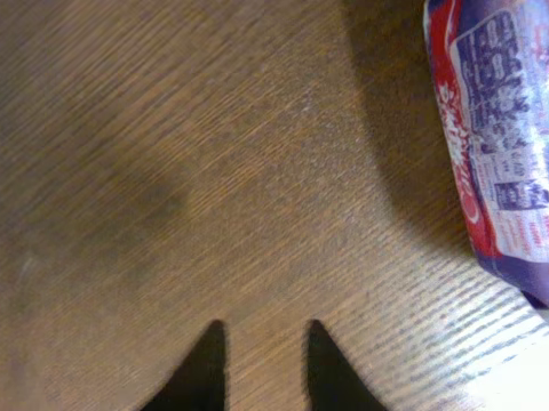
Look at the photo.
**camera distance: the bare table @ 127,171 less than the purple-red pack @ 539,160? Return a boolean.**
False

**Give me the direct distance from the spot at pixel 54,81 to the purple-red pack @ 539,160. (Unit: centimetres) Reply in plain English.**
Between the spot at pixel 54,81 and the purple-red pack @ 539,160, the distance is 18.9 cm.

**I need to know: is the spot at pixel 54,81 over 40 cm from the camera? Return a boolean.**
False

